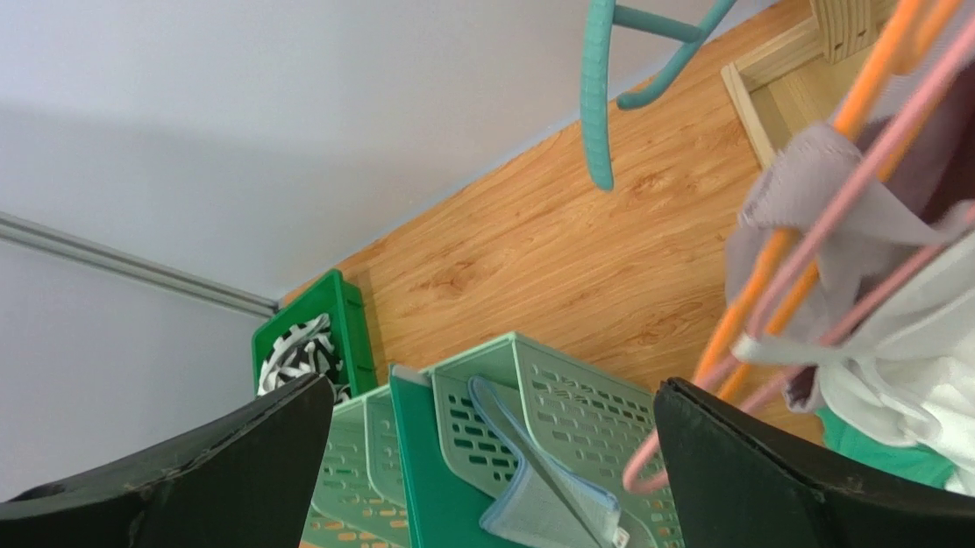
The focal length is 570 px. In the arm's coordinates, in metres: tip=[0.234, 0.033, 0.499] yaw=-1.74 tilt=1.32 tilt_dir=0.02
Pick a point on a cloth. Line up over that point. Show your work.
Cloth: pixel (553, 514)
Spot straight below the gripper: (801, 489)
Gap right in the picture ≈ -0.157 m
Gap up in the picture ≈ -0.023 m
Picture right, in the arm's axes = (cos(yaw), sin(yaw)) = (cos(-1.74), sin(-1.74)) = (-0.168, -0.986)
Picture up, in the arm's axes = (-sin(yaw), cos(yaw)) = (0.986, -0.168)
Move = gap right · picture right + gap up · picture up = -0.157 · (-0.168, -0.986) + (-0.023) · (0.986, -0.168) = (0.004, 0.159) m
Target = tip + move = (0.234, 0.033) + (0.004, 0.159) = (0.238, 0.192) m
Length of the move = √(0.004² + 0.159²) = 0.159 m
Lined up before the move (within 0.02 m)? 0.159 ≥ 0.02, so no
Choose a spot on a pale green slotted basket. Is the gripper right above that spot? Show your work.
Pale green slotted basket: pixel (588, 410)
Spot straight below the gripper: (801, 489)
Gap right in the picture ≈ -0.127 m
Gap up in the picture ≈ 0.059 m
Picture right, in the arm's axes = (cos(yaw), sin(yaw)) = (cos(-1.74), sin(-1.74)) = (-0.168, -0.986)
Picture up, in the arm's axes = (-sin(yaw), cos(yaw)) = (0.986, -0.168)
Move = gap right · picture right + gap up · picture up = -0.127 · (-0.168, -0.986) + 0.059 · (0.986, -0.168) = (0.080, 0.115) m
Target = tip + move = (0.234, 0.033) + (0.080, 0.115) = (0.314, 0.148) m
Length of the move = √(0.080² + 0.115²) = 0.140 m
Lined up (within 0.02 m)? 0.140 ≥ 0.02, so no
